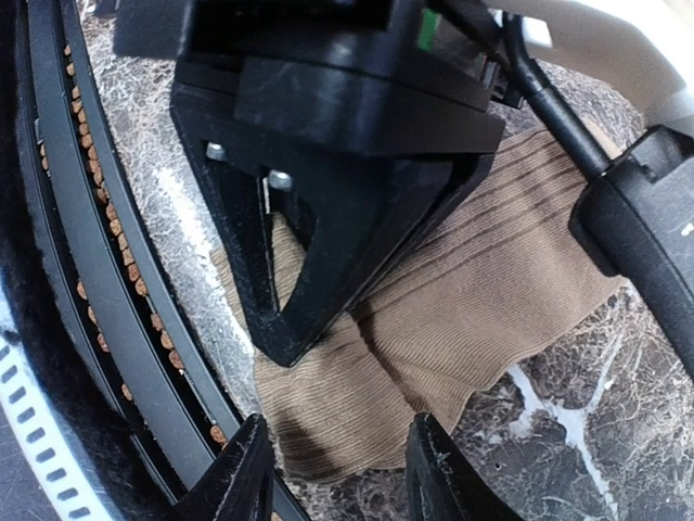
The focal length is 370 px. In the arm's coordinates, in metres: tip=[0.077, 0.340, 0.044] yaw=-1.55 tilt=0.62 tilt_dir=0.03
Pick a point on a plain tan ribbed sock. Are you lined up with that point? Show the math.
Plain tan ribbed sock: at (502, 281)
Going straight down, the gripper lands at: (338, 443)
Gap right in the image ≈ 0.059 m
Gap up in the image ≈ 0.049 m
Image right, in the arm's axes = (cos(yaw), sin(yaw)) = (cos(-1.55), sin(-1.55)) = (0.021, -1.000)
Image up, in the arm's axes = (-sin(yaw), cos(yaw)) = (1.000, 0.021)
Move = gap right × image right + gap up × image up = 0.059 × (0.021, -1.000) + 0.049 × (1.000, 0.021) = (0.050, -0.058) m
Target = tip + move = (0.077, 0.340) + (0.050, -0.058) = (0.127, 0.282) m
Distance to move = √(0.050² + (-0.058)²) = 0.077 m
Lined up (within 0.02 m)? 0.077 ≥ 0.02, so no
